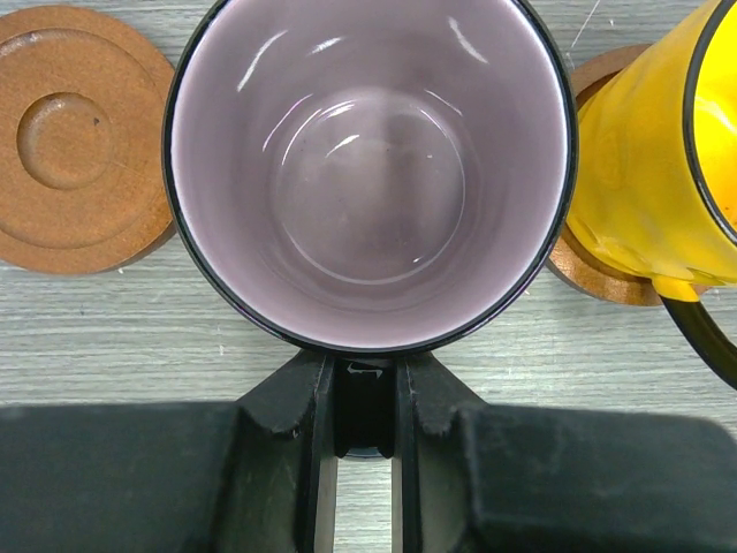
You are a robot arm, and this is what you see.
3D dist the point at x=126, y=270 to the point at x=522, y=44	0.18 metres
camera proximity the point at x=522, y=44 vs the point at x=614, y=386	the point at x=522, y=44
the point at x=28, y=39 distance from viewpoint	0.18 metres
